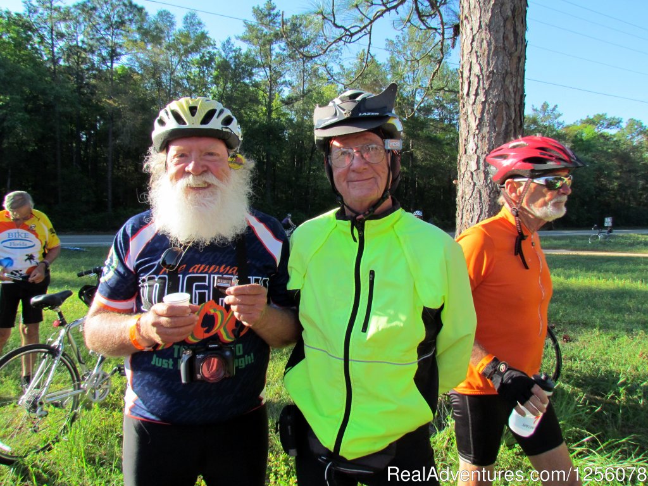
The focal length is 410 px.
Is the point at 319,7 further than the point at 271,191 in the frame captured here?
No

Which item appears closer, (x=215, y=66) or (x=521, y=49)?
(x=521, y=49)

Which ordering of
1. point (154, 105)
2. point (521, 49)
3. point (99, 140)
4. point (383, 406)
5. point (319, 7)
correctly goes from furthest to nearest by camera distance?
point (99, 140) → point (154, 105) → point (319, 7) → point (521, 49) → point (383, 406)

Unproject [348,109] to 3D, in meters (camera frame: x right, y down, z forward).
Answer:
(0.11, -0.61, 1.88)

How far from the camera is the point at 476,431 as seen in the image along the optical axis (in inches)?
91.0

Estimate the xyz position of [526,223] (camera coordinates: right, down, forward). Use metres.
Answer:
(1.20, -0.11, 2.43)

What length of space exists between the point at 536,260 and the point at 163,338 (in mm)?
2068

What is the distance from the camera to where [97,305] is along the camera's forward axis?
1.91 m

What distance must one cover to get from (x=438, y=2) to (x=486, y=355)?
5115 mm

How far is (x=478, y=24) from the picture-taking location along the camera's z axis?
3363 millimetres

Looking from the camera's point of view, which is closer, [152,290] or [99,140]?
[152,290]

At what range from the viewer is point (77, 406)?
3.84 metres

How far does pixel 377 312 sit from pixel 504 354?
3.49 feet

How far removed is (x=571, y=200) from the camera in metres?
47.0

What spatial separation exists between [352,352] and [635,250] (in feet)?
71.7

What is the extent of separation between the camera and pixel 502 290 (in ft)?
7.45

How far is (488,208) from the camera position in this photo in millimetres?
3449

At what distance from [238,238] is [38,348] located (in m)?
3.03

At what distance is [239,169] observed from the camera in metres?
2.21

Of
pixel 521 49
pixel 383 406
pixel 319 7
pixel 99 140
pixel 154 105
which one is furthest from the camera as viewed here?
pixel 99 140

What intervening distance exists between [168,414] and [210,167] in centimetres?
116

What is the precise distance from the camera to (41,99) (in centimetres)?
3058

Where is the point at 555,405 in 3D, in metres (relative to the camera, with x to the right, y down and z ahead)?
(2.04, 1.43, 3.61)
